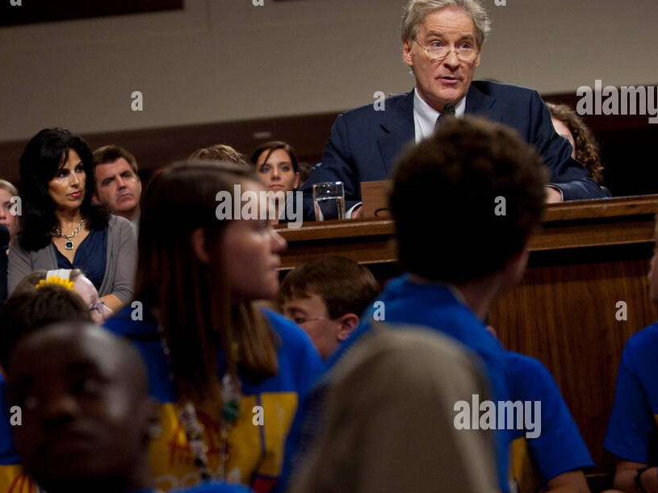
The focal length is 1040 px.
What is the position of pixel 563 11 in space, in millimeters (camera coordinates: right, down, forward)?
(1447, -1451, 6543)

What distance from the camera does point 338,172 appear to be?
3179 millimetres

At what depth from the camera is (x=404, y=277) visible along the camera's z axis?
1.37 metres

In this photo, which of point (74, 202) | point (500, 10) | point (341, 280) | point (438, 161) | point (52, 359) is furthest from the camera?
point (500, 10)

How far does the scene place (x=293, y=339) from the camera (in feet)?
5.84

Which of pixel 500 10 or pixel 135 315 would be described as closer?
pixel 135 315

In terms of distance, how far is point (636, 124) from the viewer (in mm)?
7464

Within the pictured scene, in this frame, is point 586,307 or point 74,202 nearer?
point 586,307

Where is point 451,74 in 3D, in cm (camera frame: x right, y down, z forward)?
(35, -49, 302)

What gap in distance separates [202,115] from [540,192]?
5.24 meters

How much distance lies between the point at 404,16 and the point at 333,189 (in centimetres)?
60

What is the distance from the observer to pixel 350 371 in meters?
0.85

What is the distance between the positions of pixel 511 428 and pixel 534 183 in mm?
733

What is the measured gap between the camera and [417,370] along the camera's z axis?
817 mm

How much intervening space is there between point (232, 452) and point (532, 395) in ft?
2.36

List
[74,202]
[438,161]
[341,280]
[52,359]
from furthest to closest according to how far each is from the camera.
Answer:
[74,202] > [341,280] > [438,161] > [52,359]

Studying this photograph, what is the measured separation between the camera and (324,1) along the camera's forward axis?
654 centimetres

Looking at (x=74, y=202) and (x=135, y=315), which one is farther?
(x=74, y=202)

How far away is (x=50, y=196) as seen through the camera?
3.26 meters

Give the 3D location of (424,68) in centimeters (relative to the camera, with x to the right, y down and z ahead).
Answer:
(28, -52, 305)

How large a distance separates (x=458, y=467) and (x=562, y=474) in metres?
1.38

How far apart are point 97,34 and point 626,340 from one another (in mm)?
4738

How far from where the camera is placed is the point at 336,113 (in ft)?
21.4
